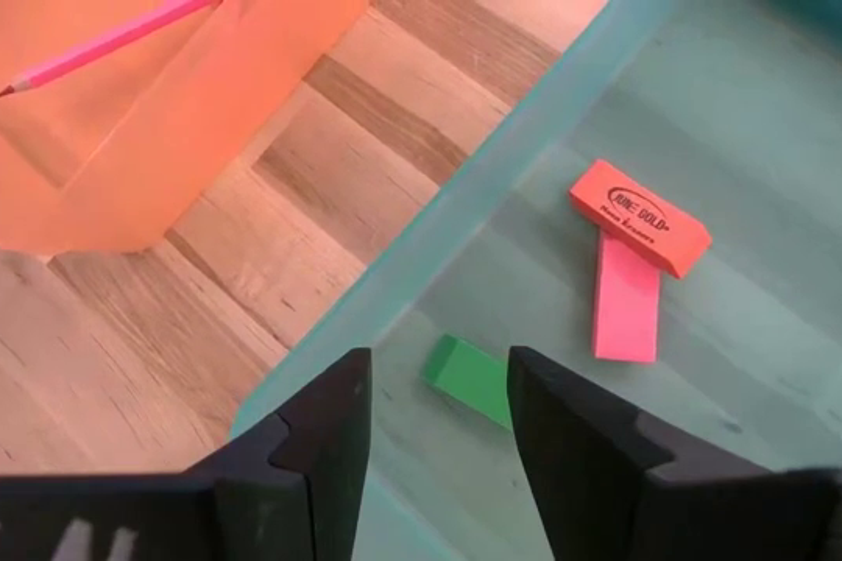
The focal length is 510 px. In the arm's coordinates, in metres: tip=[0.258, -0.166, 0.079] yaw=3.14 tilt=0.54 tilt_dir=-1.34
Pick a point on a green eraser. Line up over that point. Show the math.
Green eraser: at (470, 382)
Going straight down, the gripper lands at: (456, 366)
Gap right in the image ≈ 0.005 m
Gap up in the image ≈ -0.006 m
Image right, in the arm's axes = (cos(yaw), sin(yaw)) = (cos(3.14), sin(3.14)) = (-1.000, 0.002)
Image up, in the arm's axes = (-sin(yaw), cos(yaw)) = (-0.002, -1.000)
Move = gap right × image right + gap up × image up = 0.005 × (-1.000, 0.002) + (-0.006) × (-0.002, -1.000) = (-0.005, 0.006) m
New position = tip + move = (0.258, -0.166) + (-0.005, 0.006) = (0.253, -0.160) m
Distance to move = √((-0.005)² + 0.006²) = 0.008 m
Lined up to begin with (within 0.02 m)? 0.008 < 0.02, so yes
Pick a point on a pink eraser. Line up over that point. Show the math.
Pink eraser: at (624, 299)
Going straight down, the gripper lands at: (456, 366)
Gap right in the image ≈ 0.062 m
Gap up in the image ≈ 0.024 m
Image right, in the arm's axes = (cos(yaw), sin(yaw)) = (cos(3.14), sin(3.14)) = (-1.000, 0.002)
Image up, in the arm's axes = (-sin(yaw), cos(yaw)) = (-0.002, -1.000)
Move = gap right × image right + gap up × image up = 0.062 × (-1.000, 0.002) + 0.024 × (-0.002, -1.000) = (-0.062, -0.024) m
New position = tip + move = (0.258, -0.166) + (-0.062, -0.024) = (0.196, -0.190) m
Distance to move = √((-0.062)² + (-0.024)²) = 0.066 m
Lined up to begin with (within 0.02 m)? 0.066 ≥ 0.02, so no
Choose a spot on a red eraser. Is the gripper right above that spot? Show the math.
Red eraser: at (643, 218)
Going straight down, the gripper lands at: (456, 366)
Gap right in the image ≈ 0.068 m
Gap up in the image ≈ 0.052 m
Image right, in the arm's axes = (cos(yaw), sin(yaw)) = (cos(3.14), sin(3.14)) = (-1.000, 0.002)
Image up, in the arm's axes = (-sin(yaw), cos(yaw)) = (-0.002, -1.000)
Move = gap right × image right + gap up × image up = 0.068 × (-1.000, 0.002) + 0.052 × (-0.002, -1.000) = (-0.068, -0.052) m
New position = tip + move = (0.258, -0.166) + (-0.068, -0.052) = (0.190, -0.218) m
Distance to move = √((-0.068)² + (-0.052)²) = 0.086 m
Lined up (within 0.02 m)? 0.086 ≥ 0.02, so no
